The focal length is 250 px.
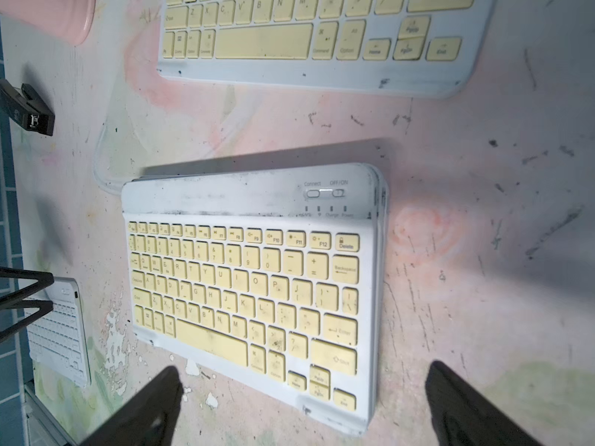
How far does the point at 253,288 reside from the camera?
17.9 centimetres

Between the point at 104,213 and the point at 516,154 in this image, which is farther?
the point at 104,213

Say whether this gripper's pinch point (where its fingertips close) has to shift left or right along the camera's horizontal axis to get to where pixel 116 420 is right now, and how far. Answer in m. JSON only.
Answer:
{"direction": "left", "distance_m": 0.051}

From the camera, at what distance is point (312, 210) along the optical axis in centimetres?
15.3

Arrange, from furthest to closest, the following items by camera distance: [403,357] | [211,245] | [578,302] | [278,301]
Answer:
[211,245], [278,301], [403,357], [578,302]

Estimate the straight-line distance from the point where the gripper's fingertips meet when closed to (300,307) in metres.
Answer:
0.069

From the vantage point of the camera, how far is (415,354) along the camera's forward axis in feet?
0.474

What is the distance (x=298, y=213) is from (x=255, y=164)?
0.060 metres

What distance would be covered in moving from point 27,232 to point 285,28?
0.571 metres

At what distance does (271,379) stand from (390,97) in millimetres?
189

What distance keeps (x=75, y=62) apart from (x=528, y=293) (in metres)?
0.491

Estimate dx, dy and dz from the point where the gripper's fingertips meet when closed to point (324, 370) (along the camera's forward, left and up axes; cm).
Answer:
(6.2, -1.7, -3.3)

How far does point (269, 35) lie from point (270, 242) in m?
0.133

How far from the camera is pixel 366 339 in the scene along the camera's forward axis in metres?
0.142

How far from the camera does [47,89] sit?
0.364 metres

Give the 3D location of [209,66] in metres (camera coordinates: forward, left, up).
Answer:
(0.205, 0.071, 0.117)

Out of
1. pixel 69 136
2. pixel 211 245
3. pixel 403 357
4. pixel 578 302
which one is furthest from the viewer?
pixel 69 136

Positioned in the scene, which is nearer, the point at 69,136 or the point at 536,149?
the point at 536,149

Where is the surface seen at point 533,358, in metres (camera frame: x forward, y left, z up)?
(0.119, -0.114, -0.061)

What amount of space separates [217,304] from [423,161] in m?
0.172

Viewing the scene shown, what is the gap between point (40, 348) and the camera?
0.454 meters

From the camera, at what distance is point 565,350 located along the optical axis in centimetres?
11.3

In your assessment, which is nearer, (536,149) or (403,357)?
(536,149)

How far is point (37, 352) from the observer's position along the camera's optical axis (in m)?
0.465

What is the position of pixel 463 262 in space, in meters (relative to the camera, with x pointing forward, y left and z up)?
(0.131, -0.087, -0.019)

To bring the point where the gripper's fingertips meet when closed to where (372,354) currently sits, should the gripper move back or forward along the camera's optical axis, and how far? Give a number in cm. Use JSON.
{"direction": "forward", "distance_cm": 5.0}

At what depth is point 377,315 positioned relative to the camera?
146 mm
